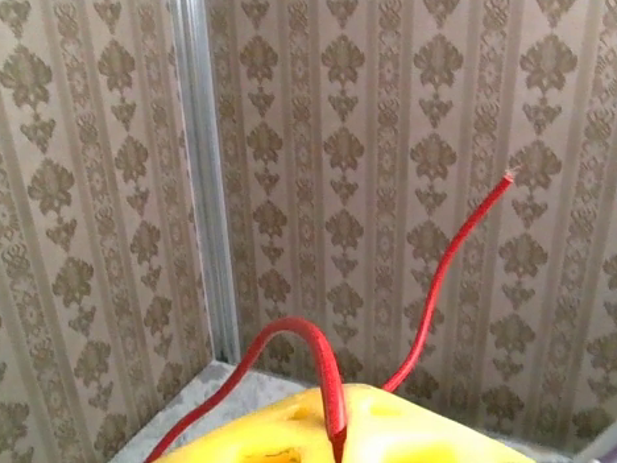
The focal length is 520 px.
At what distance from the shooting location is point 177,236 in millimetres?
898

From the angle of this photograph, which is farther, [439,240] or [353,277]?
[353,277]

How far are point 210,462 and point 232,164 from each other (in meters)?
0.853

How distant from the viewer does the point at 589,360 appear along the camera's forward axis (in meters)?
0.742

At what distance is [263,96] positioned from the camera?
0.825 metres

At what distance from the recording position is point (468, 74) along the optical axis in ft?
2.218

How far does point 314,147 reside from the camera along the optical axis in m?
0.817

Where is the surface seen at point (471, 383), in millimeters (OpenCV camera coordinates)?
(272, 253, 847)

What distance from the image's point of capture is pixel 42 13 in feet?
2.022

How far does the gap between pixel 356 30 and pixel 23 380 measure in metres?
0.642

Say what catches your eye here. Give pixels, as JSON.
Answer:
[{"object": "red cable", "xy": [443, 265]}]

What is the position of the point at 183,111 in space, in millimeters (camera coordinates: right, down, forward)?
(-208, -201, 866)

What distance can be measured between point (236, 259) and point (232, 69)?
1.135 ft

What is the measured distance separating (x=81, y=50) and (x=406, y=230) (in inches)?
20.47

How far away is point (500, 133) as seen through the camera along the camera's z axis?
2.247ft

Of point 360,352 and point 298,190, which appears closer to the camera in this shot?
point 298,190

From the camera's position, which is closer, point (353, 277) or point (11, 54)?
point (11, 54)

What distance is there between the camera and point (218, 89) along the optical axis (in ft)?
2.809
